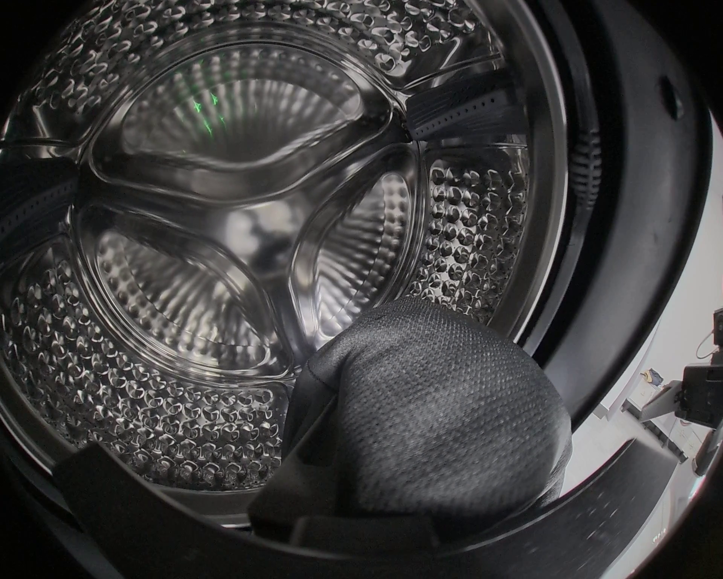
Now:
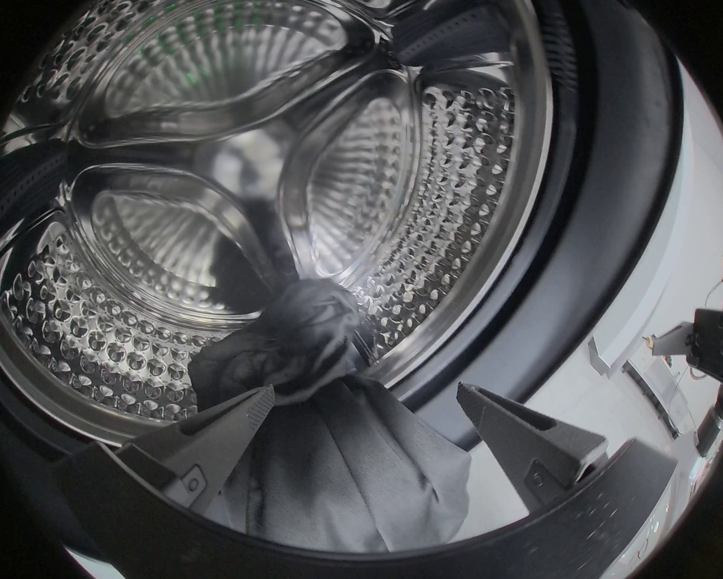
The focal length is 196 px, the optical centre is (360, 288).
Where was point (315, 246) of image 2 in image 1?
[319, 308]
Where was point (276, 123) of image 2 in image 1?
[294, 194]
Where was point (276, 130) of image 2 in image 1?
[292, 199]
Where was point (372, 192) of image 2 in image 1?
[376, 261]
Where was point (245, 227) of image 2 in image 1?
[252, 291]
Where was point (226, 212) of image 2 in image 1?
[234, 275]
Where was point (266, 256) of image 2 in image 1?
[269, 318]
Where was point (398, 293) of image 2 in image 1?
hidden
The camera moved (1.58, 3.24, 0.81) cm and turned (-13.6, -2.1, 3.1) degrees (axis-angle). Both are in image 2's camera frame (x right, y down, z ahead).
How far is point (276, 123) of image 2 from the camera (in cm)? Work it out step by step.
Same point in image 1: (294, 194)
Lens distortion: too large to triangulate
Depth ≈ 15.9 cm
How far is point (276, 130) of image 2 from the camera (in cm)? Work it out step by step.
Same point in image 1: (292, 199)
Lens distortion: too large to triangulate
Depth ≈ 16.6 cm
